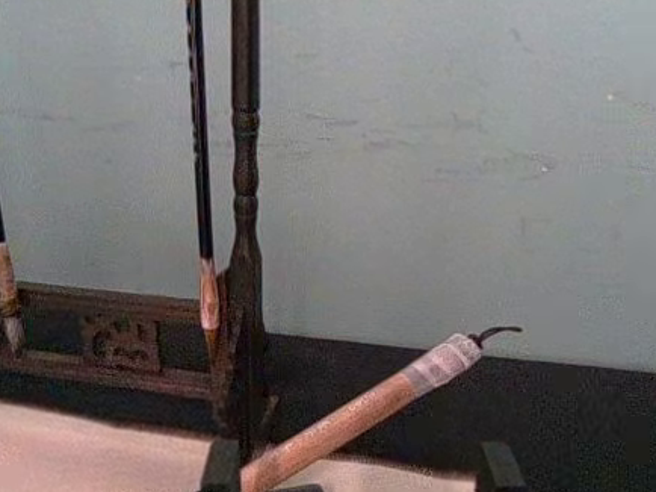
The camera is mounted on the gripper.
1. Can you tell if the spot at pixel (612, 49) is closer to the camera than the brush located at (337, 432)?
No
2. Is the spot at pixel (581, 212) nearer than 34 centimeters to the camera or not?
No
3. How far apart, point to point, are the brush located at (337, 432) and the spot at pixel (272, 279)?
Roughly 276 millimeters
